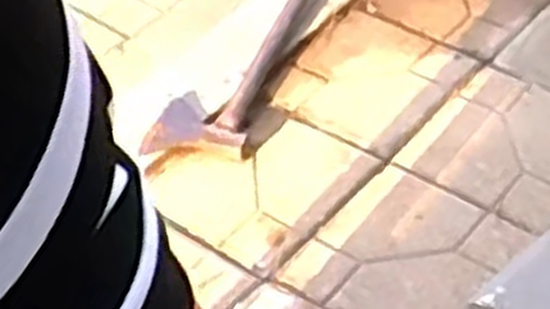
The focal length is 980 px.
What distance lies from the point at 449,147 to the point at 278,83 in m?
0.25

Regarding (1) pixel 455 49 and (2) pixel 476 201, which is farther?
(1) pixel 455 49

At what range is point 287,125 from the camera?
1253 mm

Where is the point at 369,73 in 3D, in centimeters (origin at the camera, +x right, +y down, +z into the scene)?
(12.7, -11.0, 131.6)

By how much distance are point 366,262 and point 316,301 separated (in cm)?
7.5

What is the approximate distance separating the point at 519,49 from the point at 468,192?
0.26 meters

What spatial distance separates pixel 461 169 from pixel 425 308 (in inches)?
8.46

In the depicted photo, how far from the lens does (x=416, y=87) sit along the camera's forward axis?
1.29 metres

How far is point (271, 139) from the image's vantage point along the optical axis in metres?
1.25

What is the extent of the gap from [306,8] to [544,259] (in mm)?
534

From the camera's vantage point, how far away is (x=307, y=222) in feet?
3.76

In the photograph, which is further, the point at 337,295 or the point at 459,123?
the point at 459,123

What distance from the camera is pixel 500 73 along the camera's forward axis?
127.8 centimetres

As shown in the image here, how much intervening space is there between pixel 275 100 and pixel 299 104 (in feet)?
0.11

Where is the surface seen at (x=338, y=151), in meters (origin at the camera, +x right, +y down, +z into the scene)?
(0.079, -0.004, 1.216)

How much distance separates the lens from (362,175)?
3.878 feet

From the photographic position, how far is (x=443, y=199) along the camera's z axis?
1.15m

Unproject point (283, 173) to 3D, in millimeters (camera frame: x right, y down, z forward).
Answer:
(11, 23, 1206)

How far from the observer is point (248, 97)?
51.22 inches

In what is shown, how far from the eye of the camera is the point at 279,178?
3.938 feet
